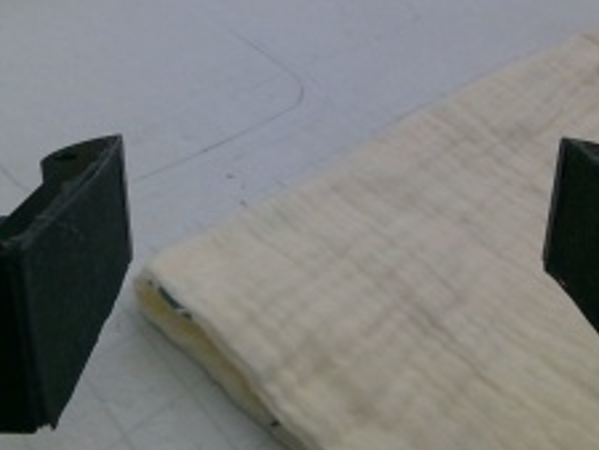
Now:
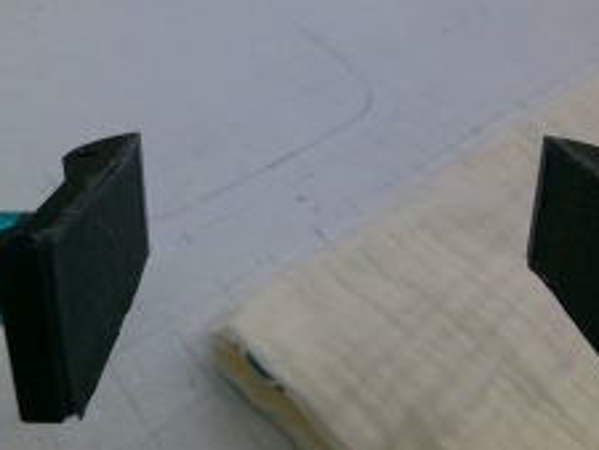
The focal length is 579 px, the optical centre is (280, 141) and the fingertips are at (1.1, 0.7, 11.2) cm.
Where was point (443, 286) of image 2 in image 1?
[347, 236]
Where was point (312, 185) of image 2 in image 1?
[242, 165]
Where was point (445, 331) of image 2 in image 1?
[347, 273]
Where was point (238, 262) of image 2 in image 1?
[167, 228]
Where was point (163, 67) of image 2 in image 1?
[111, 73]
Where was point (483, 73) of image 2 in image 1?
[407, 69]
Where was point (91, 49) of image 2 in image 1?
[45, 59]
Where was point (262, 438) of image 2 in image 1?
[178, 368]
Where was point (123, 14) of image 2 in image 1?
[77, 30]
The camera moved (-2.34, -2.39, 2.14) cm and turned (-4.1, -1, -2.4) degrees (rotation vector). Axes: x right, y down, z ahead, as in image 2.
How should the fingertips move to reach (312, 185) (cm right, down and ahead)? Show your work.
Same point in image 1: (242, 165)
Lens distortion: small
With the camera's turn undone = (242, 165) rotated by (4.1, 1, 2.4) degrees = (252, 122)
Parallax in y = 122 - 185 = -63 px
Pixels from centre = 122 - 141 = -19 px
Depth = (focal length × move down - pixels from centre × move ahead) / parallax = (579 × (-2.39) - (-19) × 2.14) / (-63) = (-1383.81 - (-40.66)) / (-63) = -1343.15 / (-63) = 21.3 cm
Right of the camera = (x - centre x) × depth / focal length = (312 - 280) × 21.3 / 579 = 1.2 cm
Down from the camera = (y - centre y) × depth / focal length = (185 - 141) × 21.3 / 579 = 1.6 cm
From the fingertips = (right, down, depth) - fingertips = (1.2, 1.6, 21.3) - (1.1, 0.7, 11.2) = (0.1, 0.9, 10.1) cm
Between the fingers? no
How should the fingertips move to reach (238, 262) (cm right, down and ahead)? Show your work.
Same point in image 1: (167, 228)
Lens distortion: small
With the camera's turn undone = (167, 228) rotated by (4.1, 1, 2.4) degrees = (176, 181)
Parallax in y = 181 - 262 = -81 px
Pixels from centre = 181 - 141 = 40 px
Depth = (focal length × move down - pixels from centre × move ahead) / parallax = (579 × (-2.39) - 40 × 2.14) / (-81) = (-1383.81 - 85.6) / (-81) = -1469.41 / (-81) = 18.1 cm
Right of the camera = (x - centre x) × depth / focal length = (238 - 280) × 18.1 / 579 = -1.3 cm
Down from the camera = (y - centre y) × depth / focal length = (262 - 141) × 18.1 / 579 = 3.8 cm
From the fingertips = (right, down, depth) - fingertips = (-1.3, 3.8, 18.1) - (1.1, 0.7, 11.2) = (-2.4, 3.1, 6.9) cm
Between the fingers? no
